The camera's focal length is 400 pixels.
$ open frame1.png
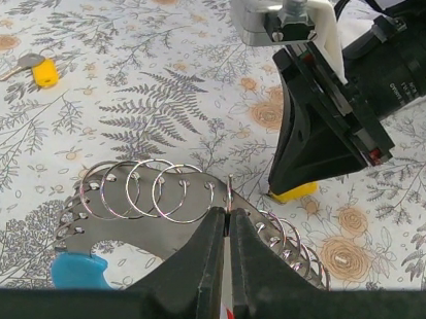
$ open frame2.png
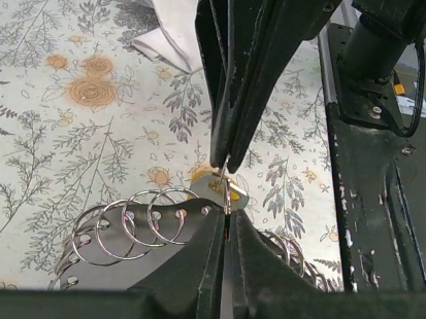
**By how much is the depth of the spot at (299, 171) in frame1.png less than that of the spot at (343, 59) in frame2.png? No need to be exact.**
15 centimetres

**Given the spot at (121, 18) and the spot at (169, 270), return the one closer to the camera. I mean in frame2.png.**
the spot at (169, 270)

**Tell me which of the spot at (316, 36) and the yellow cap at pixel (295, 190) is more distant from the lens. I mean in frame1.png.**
the yellow cap at pixel (295, 190)

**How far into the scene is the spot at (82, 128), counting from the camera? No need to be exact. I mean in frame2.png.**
approximately 35 centimetres

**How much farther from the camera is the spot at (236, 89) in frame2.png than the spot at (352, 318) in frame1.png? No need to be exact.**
12 centimetres

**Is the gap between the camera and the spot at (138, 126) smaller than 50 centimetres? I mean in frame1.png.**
yes

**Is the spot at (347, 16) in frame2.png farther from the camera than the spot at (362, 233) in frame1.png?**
yes

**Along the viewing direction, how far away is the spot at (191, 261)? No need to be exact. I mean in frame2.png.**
approximately 9 centimetres

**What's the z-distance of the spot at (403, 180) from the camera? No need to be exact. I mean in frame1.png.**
approximately 38 centimetres

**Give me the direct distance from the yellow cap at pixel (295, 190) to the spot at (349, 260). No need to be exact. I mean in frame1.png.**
approximately 7 centimetres

